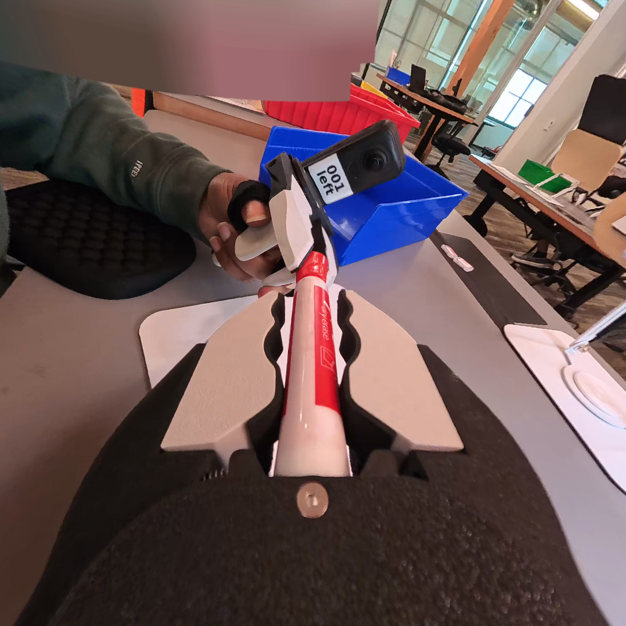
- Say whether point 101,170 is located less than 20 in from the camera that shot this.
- yes
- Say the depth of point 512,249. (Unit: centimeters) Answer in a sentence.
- The range from the camera to point 512,249 is 298.2 cm.
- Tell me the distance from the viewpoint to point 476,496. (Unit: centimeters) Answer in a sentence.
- The estimated depth of point 476,496 from the camera is 5.3 cm.
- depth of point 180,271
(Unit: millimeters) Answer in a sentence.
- The distance from the camera to point 180,271 is 277 mm.
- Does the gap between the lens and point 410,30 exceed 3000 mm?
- yes
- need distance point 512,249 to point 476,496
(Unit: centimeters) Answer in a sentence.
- The estimated distance from point 476,496 to point 512,249 is 373.5 cm.
